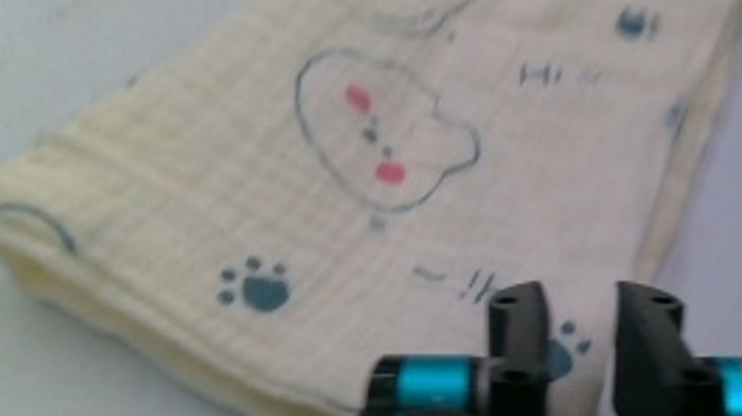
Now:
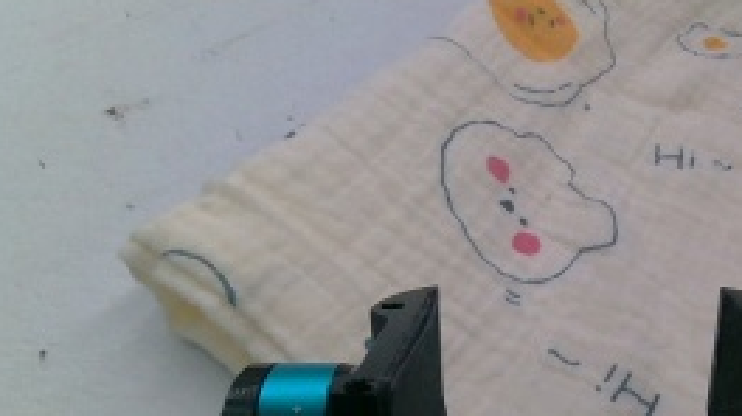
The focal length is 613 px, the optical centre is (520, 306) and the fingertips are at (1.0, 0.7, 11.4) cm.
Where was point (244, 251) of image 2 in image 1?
[81, 199]
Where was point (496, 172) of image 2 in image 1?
[356, 103]
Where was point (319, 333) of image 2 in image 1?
[167, 268]
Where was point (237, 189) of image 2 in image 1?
[73, 139]
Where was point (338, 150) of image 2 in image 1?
[183, 91]
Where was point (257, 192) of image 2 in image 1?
[95, 140]
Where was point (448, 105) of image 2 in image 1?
[301, 37]
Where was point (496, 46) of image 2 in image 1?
out of view
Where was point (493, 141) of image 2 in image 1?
[352, 71]
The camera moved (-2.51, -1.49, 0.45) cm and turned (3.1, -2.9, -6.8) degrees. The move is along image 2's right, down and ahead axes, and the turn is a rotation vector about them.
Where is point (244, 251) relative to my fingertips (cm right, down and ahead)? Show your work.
Same point in image 1: (81, 199)
Lens distortion: small
Corrected for the turn = (81, 199) rotated by (-3.1, 2.9, 6.8) degrees = (143, 189)
Disparity in x = 143 - 244 = -101 px
Pixels from centre = 143 - 520 = -377 px
Depth = (focal length * move right - pixels from centre * move ahead) / disparity = (613 * (-2.51) - (-377) * 0.45) / (-101) = (-1538.63 - (-169.65)) / (-101) = -1368.98 / (-101) = 13.6 cm
Right of the camera = (x - centre x) * depth / focal length = (244 - 520) * 13.6 / 613 = -6.1 cm
Down from the camera = (y - centre y) * depth / focal length = (251 - 306) * 13.6 / 613 = -1.2 cm
Offset = (right, down, depth) - fingertips = (-6.1, -1.2, 13.6) - (1.0, 0.7, 11.4) = (-7.1, -1.9, 2.2) cm
Between the fingers? no
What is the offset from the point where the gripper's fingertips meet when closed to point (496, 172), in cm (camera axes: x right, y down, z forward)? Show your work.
Same point in image 1: (356, 103)
Lens distortion: small
Corrected for the turn = (356, 103) rotated by (-3.1, 2.9, 6.8) degrees = (414, 126)
Disparity in x = 414 - 496 = -82 px
Pixels from centre = 414 - 520 = -106 px
Depth = (focal length * move right - pixels from centre * move ahead) / disparity = (613 * (-2.51) - (-106) * 0.45) / (-82) = (-1538.63 - (-47.7)) / (-82) = -1490.93 / (-82) = 18.2 cm
Right of the camera = (x - centre x) * depth / focal length = (496 - 520) * 18.2 / 613 = -0.7 cm
Down from the camera = (y - centre y) * depth / focal length = (172 - 306) * 18.2 / 613 = -4.0 cm
Offset = (right, down, depth) - fingertips = (-0.7, -4.0, 18.2) - (1.0, 0.7, 11.4) = (-1.7, -4.7, 6.8) cm
Between the fingers? no
